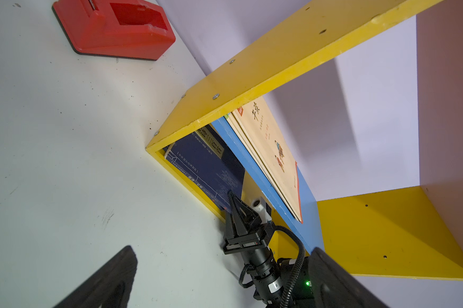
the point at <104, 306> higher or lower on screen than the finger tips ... lower
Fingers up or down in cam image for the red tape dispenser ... up
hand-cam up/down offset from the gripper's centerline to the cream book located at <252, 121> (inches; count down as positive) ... -0.1
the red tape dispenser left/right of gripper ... left
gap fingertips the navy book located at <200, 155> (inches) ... 10.3
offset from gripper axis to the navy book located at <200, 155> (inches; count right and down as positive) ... -1.7, 2.9
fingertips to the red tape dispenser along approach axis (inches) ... 8.5
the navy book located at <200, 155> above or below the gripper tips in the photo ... above
